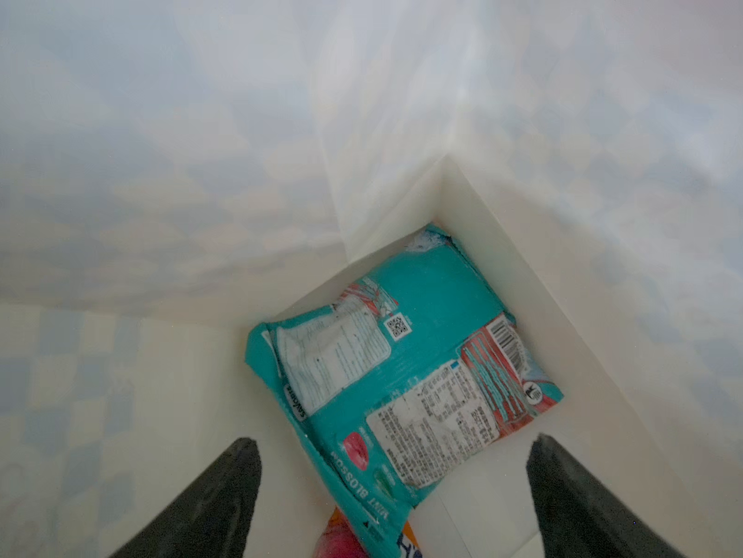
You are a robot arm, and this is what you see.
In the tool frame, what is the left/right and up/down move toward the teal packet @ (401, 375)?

right 5 mm / down 51 mm

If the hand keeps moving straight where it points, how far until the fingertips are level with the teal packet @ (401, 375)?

87 mm

